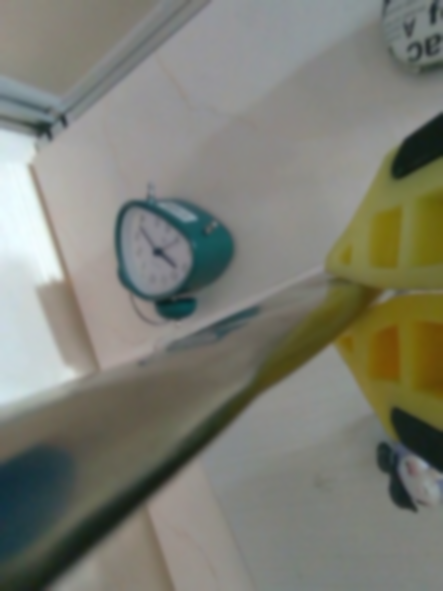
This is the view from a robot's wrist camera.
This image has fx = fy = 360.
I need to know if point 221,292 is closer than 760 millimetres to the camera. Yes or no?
yes

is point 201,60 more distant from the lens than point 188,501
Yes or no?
no

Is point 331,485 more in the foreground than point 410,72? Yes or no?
no

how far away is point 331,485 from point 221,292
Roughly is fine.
Looks like 186 millimetres.

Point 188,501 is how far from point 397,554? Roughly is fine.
Approximately 201 millimetres.

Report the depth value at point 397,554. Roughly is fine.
282 millimetres from the camera.

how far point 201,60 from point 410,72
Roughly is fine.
Straight line: 162 millimetres.

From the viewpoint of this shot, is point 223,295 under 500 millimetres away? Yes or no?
yes

